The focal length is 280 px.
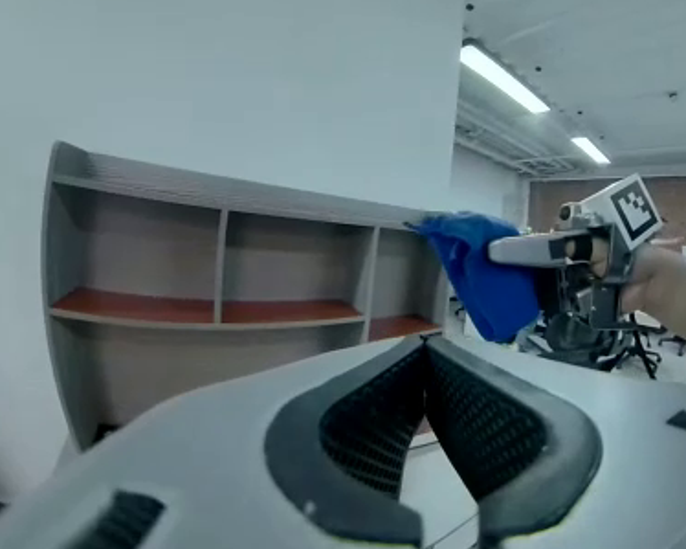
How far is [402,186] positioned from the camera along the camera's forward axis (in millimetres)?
767

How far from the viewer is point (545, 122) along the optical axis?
2.539 meters

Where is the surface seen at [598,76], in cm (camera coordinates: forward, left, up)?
(138.7, -229.7, 174.7)

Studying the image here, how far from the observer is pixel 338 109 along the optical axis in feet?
2.103

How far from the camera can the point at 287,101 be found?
23.25 inches

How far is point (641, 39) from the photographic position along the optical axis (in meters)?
0.772

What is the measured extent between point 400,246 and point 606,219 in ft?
1.999

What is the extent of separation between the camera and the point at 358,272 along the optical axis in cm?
68.1

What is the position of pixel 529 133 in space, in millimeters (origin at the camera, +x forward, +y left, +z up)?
(2993, -2622, 1963)

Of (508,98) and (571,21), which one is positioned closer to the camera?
(571,21)

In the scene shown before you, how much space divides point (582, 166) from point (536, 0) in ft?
12.585

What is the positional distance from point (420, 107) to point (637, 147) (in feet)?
14.879

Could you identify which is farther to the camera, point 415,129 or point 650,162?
point 650,162

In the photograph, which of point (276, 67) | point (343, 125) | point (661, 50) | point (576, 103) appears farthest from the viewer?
point (576, 103)

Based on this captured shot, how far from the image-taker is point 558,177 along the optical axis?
3.800m

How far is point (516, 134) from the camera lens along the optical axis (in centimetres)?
309.4

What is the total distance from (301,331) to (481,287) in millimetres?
527

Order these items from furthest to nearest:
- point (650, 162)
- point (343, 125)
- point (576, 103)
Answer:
point (650, 162) > point (576, 103) > point (343, 125)

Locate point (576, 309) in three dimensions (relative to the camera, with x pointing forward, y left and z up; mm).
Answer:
(232, -240, -51)

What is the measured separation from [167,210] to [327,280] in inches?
15.64

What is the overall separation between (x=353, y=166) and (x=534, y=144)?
13.949 feet

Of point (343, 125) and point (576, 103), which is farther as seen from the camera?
point (576, 103)

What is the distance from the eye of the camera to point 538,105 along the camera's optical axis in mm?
1672
